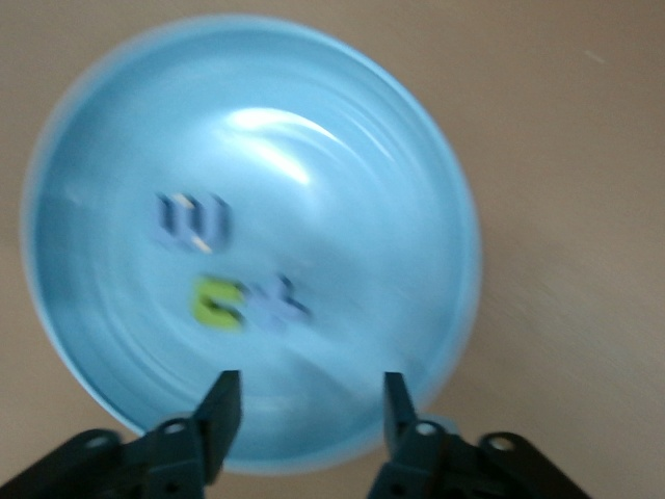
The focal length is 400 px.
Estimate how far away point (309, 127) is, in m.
0.182
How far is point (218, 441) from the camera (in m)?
0.131
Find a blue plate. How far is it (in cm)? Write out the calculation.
Position in the image: (416, 166)
Opposite edges: (81, 383), (418, 104)
Size in the image = √((418 - 81)² + (383 - 104)²) = 438 px
Actual size ≈ 19.8 cm
Depth = focal length × actual size / size in the image = 400 × 19.8 / 438 = 18.1 cm
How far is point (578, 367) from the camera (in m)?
0.199
